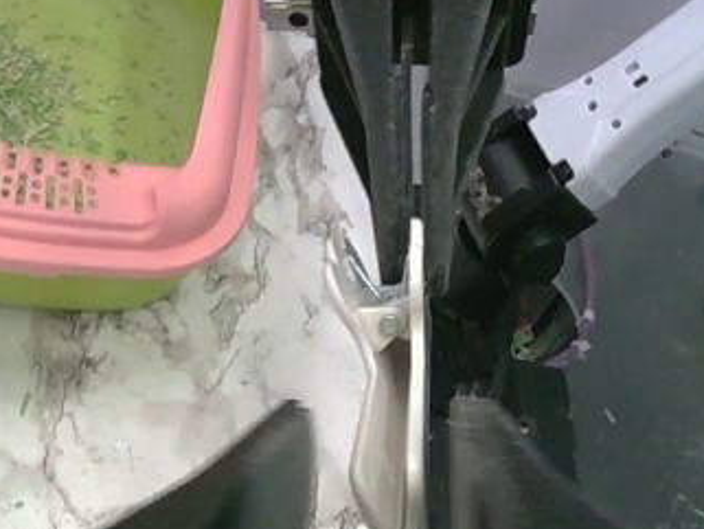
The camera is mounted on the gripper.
Camera distance of the spot at pixel (x=213, y=3)? Round it. Answer: 26 in.
Give me the difference in range between the spot at pixel (x=544, y=312) and the spot at pixel (x=187, y=372), the first being farther. Round it. Answer: 5 in.
I want to know how far the spot at pixel (x=9, y=415) is from the camera. Round it. Answer: 18 in.
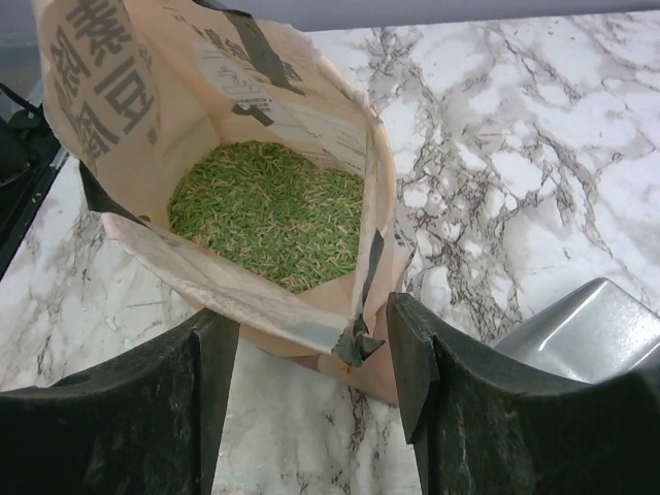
Camera distance of the spot at pixel (x=628, y=15)? Round it. Answer: 19 in.
I want to know how far the spot at pixel (x=114, y=340) is from the camera. Round it. Answer: 12 in.
